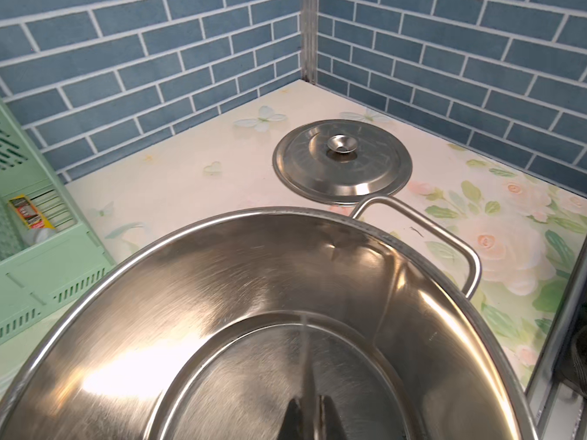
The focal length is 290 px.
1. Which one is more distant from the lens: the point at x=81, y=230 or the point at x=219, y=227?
The point at x=81, y=230
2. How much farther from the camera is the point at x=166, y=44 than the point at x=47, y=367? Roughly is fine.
16 inches
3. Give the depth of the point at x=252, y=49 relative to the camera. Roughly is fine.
28 inches
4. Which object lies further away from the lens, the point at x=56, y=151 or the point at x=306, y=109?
The point at x=306, y=109
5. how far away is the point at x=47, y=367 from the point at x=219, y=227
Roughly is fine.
5 inches
